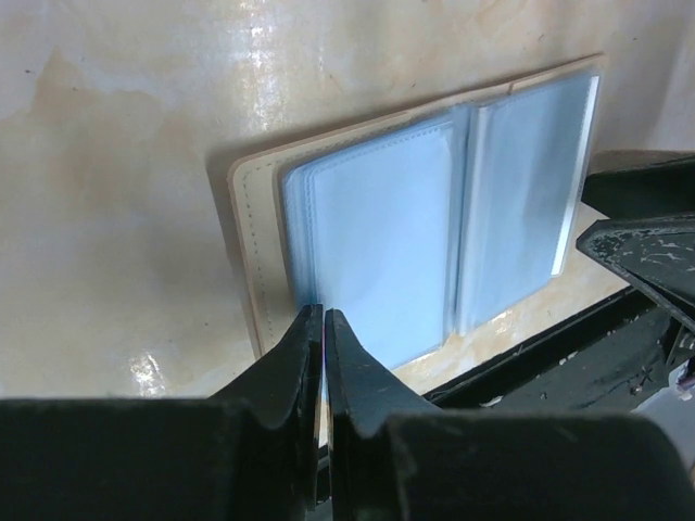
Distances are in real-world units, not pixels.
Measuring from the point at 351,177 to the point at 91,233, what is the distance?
7.3 centimetres

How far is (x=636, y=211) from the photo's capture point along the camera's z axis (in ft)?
0.680

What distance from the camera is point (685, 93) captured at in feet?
0.764

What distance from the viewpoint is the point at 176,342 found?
0.138 metres

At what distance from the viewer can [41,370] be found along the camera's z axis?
119 mm

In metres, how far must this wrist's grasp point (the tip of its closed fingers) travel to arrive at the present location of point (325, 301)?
0.009

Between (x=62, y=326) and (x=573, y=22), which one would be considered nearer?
(x=62, y=326)

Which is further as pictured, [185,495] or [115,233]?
[115,233]

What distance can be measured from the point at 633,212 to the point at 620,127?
1.55 inches

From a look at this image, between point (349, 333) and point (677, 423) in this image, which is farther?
point (677, 423)

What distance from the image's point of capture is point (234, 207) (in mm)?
129

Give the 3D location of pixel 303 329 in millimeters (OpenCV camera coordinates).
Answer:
(-11, 18, 120)

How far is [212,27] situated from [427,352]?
5.90 inches

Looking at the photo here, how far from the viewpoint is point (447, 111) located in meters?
0.154

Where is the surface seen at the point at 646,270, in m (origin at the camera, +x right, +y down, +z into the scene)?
(0.108, 0.004, 0.176)

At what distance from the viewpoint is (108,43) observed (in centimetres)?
9.6

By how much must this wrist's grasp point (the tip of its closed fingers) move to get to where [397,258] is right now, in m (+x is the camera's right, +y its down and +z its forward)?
(0.026, -0.020, 0.018)

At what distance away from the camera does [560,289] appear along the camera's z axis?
253 millimetres

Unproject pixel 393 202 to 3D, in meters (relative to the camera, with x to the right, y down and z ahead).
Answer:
(0.015, -0.019, 0.155)

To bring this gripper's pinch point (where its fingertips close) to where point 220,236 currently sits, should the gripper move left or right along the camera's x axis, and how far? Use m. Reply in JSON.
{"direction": "left", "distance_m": 0.027}

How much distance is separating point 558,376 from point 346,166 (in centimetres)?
23.0

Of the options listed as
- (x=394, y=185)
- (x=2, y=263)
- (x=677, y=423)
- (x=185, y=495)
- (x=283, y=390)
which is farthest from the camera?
(x=677, y=423)

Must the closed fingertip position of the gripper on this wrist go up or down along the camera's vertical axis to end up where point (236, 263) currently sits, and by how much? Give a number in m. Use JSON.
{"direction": "up", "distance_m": 0.019}

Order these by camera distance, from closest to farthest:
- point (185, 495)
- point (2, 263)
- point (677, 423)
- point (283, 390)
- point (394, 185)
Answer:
1. point (185, 495)
2. point (283, 390)
3. point (2, 263)
4. point (394, 185)
5. point (677, 423)

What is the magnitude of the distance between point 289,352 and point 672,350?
38.1 cm

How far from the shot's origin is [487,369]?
0.263 m

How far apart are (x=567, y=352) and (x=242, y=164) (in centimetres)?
25.1
